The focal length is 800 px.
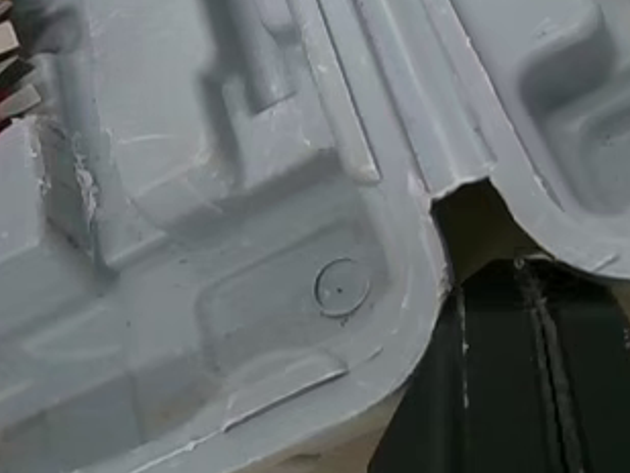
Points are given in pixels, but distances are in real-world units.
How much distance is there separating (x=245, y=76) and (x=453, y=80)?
35 millimetres

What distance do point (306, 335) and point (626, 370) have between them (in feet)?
0.153

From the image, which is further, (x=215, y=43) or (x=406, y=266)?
(x=215, y=43)

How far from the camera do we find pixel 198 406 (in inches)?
4.33

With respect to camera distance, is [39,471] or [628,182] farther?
[39,471]

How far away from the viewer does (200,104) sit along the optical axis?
4.57 inches

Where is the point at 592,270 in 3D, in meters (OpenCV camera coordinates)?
(0.028, 0.004, 0.078)

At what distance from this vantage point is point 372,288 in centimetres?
10.1

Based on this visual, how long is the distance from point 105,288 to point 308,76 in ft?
0.145

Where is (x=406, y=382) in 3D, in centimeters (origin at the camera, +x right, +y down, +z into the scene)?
(0.9, 1.5, 8.1)

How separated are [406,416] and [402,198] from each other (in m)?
0.029

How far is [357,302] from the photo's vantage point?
0.334 feet

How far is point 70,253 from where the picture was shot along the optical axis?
0.121 m

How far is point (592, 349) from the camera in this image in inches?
2.79

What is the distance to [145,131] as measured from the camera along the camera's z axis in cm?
11.9

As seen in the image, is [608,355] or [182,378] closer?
[608,355]

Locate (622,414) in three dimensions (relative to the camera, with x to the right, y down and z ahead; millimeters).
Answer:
(26, 15, 64)

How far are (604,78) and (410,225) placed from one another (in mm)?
32

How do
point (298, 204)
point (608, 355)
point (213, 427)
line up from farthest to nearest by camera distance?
point (298, 204) → point (213, 427) → point (608, 355)

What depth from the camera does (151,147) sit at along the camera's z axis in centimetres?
11.8

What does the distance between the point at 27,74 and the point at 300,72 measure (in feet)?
0.176

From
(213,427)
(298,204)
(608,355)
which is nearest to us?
(608,355)

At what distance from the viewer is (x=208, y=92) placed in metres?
0.117
